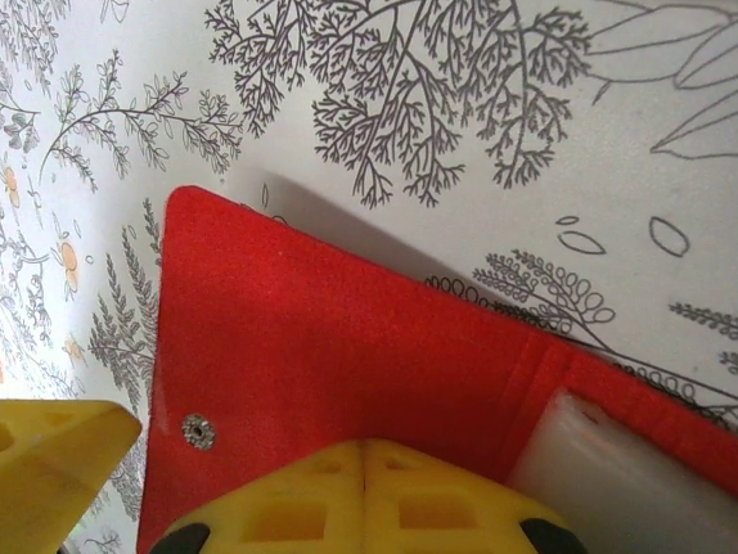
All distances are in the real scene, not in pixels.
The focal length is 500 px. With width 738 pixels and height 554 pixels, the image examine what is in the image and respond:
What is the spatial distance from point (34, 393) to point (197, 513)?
25.9 cm

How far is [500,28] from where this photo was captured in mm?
68

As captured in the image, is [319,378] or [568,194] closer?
[568,194]

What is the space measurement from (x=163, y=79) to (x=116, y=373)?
114 mm

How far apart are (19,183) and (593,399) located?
231 mm

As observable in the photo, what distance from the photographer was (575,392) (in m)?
0.070

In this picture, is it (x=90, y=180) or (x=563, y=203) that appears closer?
(x=563, y=203)

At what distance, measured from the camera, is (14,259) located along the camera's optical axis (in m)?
0.234

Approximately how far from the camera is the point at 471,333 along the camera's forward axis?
0.076 m

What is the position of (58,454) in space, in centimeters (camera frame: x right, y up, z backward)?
(-7.3, -4.2, -11.6)

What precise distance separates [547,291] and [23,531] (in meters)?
0.131

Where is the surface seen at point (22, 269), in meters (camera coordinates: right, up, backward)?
(-0.163, 0.004, -0.230)

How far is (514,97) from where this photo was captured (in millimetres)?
69

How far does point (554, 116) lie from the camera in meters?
0.067

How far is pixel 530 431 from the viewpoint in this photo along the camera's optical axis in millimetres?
75

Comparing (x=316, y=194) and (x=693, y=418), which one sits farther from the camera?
(x=316, y=194)

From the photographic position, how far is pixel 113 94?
0.139m
